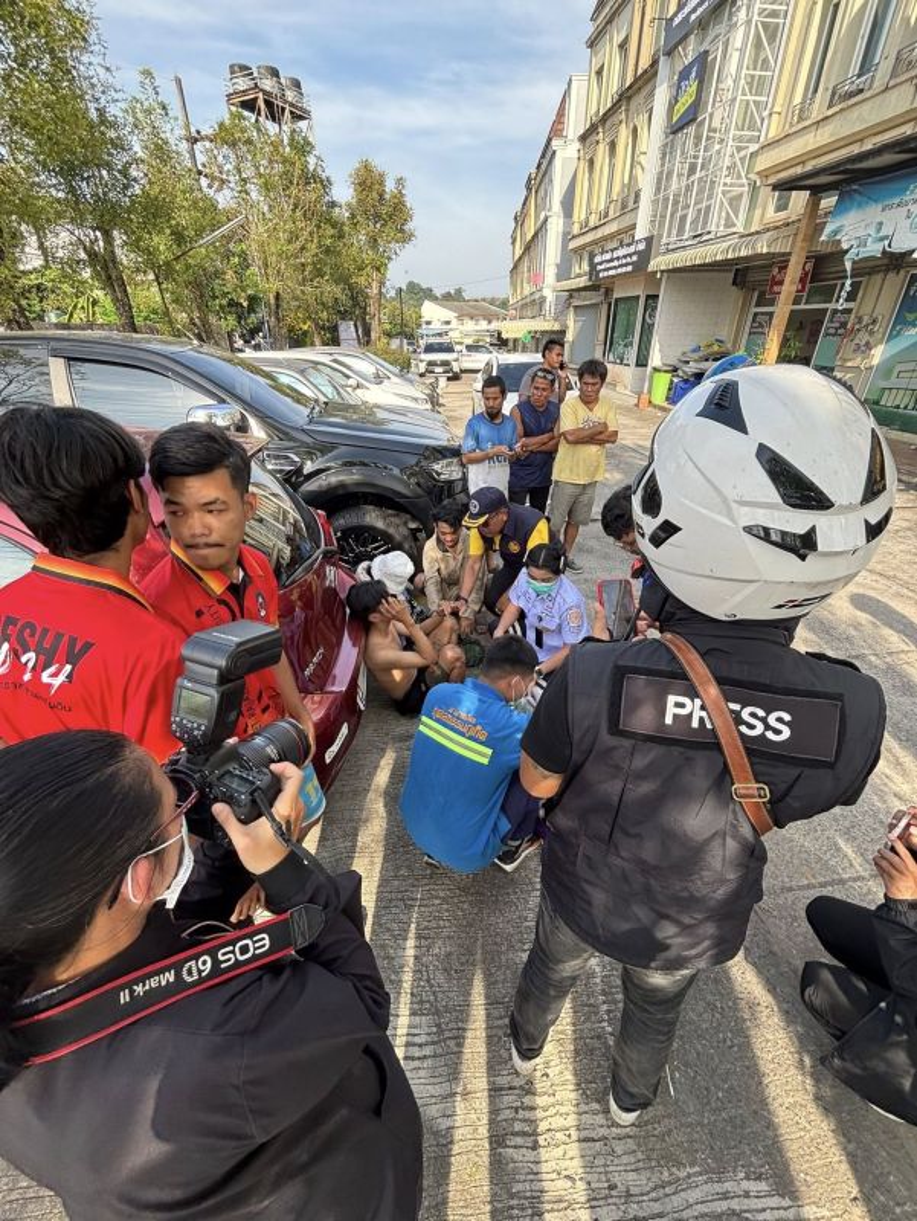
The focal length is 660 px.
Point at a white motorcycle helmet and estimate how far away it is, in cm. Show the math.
Location: (765, 493)
Opposite edges: (664, 582), (862, 405)
Span in the image = √((862 - 664)² + (582 - 405)²) = 266 px
Real span ≈ 29.4 cm
Depth = focal length · real span / span in the image = 660 · 29.4 / 266 = 72.9 cm
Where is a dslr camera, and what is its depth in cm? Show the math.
Location: (218, 722)
Opposite edges: (223, 843), (229, 623)
Span in the image = √((229 - 223)² + (843 - 623)²) = 220 px
Real span ≈ 25.7 cm
Depth = focal length · real span / span in the image = 660 · 25.7 / 220 = 77.1 cm
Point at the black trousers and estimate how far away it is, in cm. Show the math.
Location: (849, 969)
Opposite edges: (841, 899), (842, 1037)
Span in the image = √((842 - 841)² + (1037 - 899)²) = 138 px
Real span ≈ 26.2 cm
Depth = focal length · real span / span in the image = 660 · 26.2 / 138 = 125.3 cm
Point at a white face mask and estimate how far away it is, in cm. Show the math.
Location: (179, 873)
Opposite edges: (138, 902), (186, 821)
Span in the image = √((186 - 138)² + (902 - 821)²) = 94 px
Real span ≈ 9.4 cm
Depth = focal length · real span / span in the image = 660 · 9.4 / 94 = 66.0 cm
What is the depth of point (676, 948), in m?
0.931
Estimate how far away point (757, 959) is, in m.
1.417
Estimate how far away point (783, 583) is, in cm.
72.1
